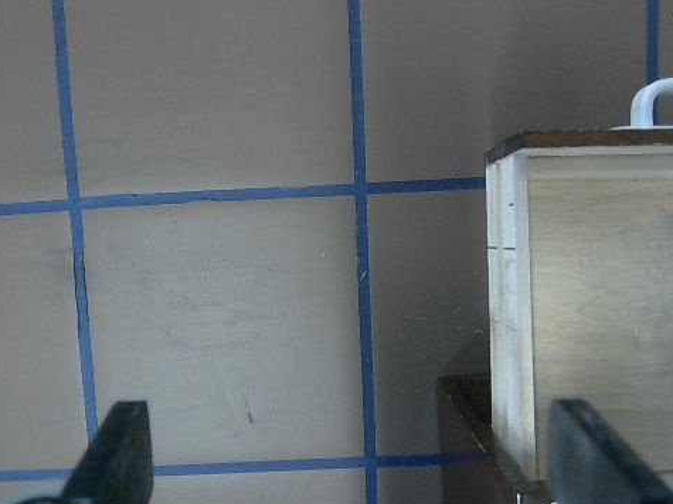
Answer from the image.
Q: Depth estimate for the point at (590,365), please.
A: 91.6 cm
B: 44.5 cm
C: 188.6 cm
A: B
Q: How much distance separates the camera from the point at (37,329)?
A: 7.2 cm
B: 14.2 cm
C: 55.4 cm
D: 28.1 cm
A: C
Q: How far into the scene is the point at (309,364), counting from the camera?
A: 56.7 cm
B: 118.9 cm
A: A
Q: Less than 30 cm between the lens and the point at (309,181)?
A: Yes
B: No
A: B
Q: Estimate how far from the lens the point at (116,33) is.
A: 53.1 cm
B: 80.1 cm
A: A
